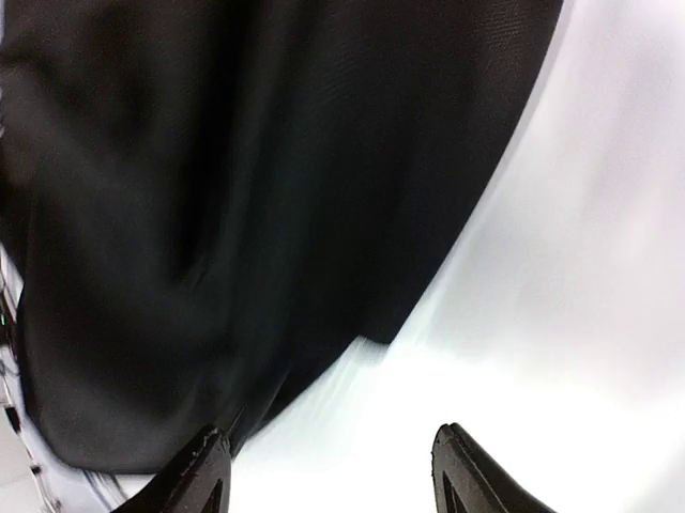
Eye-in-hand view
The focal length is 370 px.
Prompt: From where this photo was taken, how far away is pixel (146,439)? (Unit: centimeters) Number only.
Response: 19.0

Prompt: Checking: how far is pixel (421,271) from my camera right now? (Unit: centimeters) Number only.
Response: 14.5

Prompt: Range to pixel (546,151)? (Unit: centimeters) Number only.
Response: 11.7

Prompt: Tell me the distance from the viewpoint to pixel (579,325). (Unit: centimeters) Number only.
Response: 11.6

Prompt: Which of pixel (653,216) and pixel (291,379) is at the front, depth-wise?
Response: pixel (653,216)

